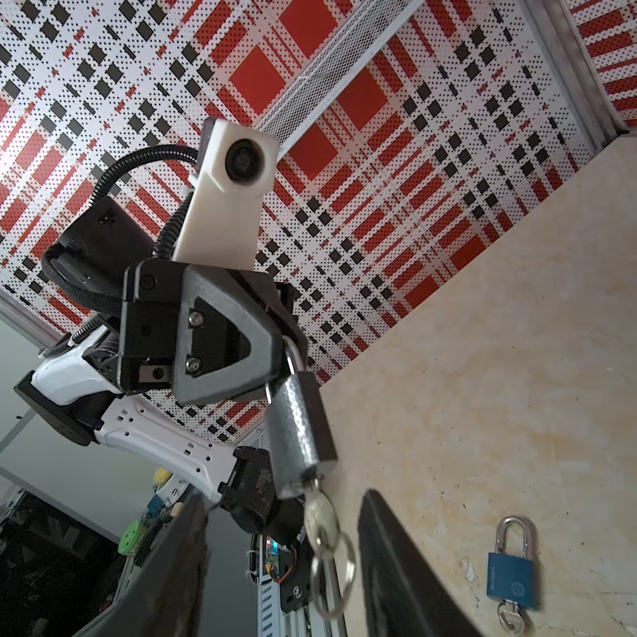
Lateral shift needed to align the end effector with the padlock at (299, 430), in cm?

right 0.8 cm

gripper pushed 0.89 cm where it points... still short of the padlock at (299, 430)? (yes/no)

yes

